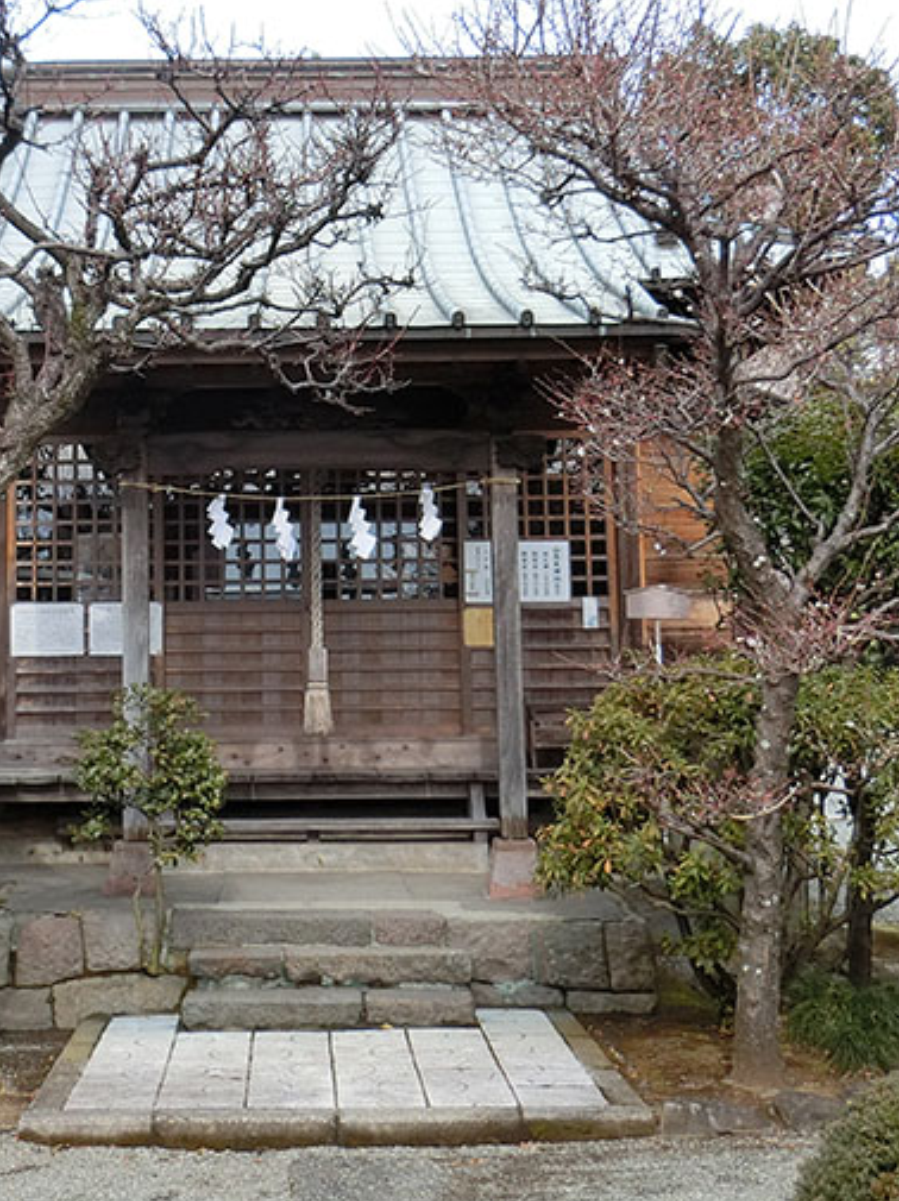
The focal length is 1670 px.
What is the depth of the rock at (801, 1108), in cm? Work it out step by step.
Endpoints: (767, 1105), (844, 1108)
True size ≈ 33.9 cm
Apparent size = √((844 − 767)² + (1108 − 1105)²) = 77 px
Depth = focal length × true size ÷ apparent size = 1670 × 33.9 ÷ 77 = 735.2 cm
